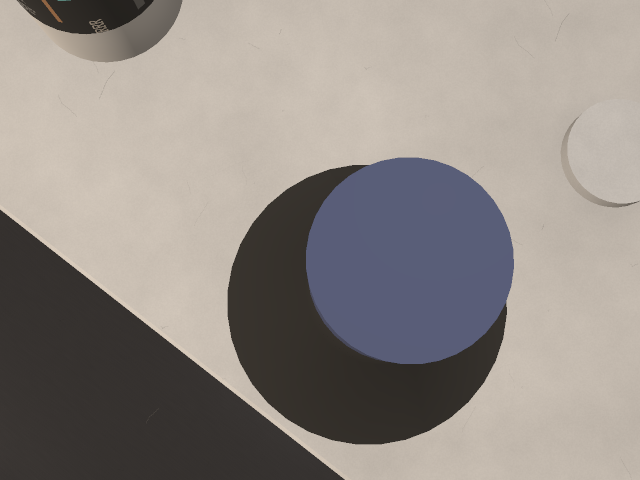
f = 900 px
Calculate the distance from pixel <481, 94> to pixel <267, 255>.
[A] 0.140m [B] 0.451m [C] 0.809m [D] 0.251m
D
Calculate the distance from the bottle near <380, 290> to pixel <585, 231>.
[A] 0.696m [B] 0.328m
B
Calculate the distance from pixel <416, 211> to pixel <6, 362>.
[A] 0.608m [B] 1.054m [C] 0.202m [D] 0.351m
B
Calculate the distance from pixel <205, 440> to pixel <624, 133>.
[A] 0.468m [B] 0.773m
B
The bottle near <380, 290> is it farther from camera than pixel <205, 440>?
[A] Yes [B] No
B
